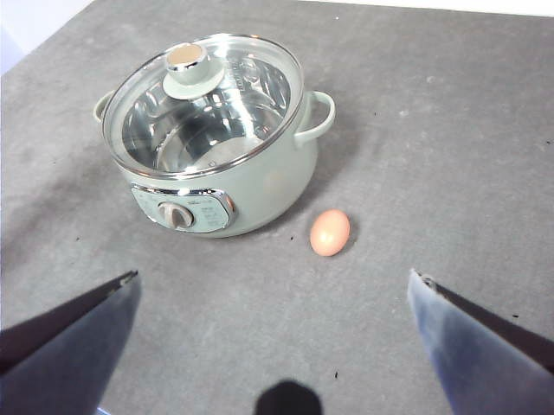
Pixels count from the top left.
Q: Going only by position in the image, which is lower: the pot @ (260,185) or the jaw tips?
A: The jaw tips.
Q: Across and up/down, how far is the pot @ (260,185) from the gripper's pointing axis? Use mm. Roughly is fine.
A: 24 millimeters left, 58 millimeters down.
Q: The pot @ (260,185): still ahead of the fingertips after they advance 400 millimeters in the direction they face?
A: No.
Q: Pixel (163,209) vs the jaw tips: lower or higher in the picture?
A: Higher.
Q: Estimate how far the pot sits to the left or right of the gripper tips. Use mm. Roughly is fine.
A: 24 millimeters left.
